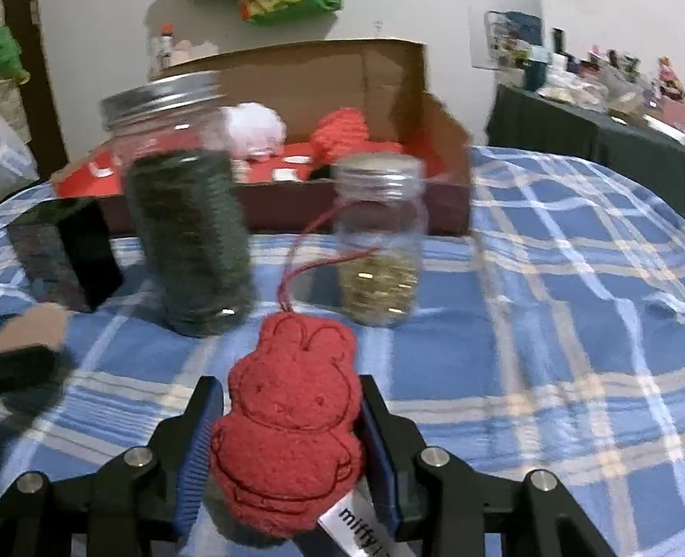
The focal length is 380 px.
I'd like to know the distance between the checked counter at (x=592, y=355) and the red bunny plush at (x=291, y=420). Reply in plain English.
Answer: Roughly 6.0 in in a straight line.
What depth does the camera see the point at (x=474, y=92) at? Reply in plain English.
Answer: Roughly 47.5 in.
Of the checked counter at (x=592, y=355) and the point at (x=65, y=105), which one is farther from the camera? Reply in plain English.
Answer: Probably the point at (x=65, y=105).
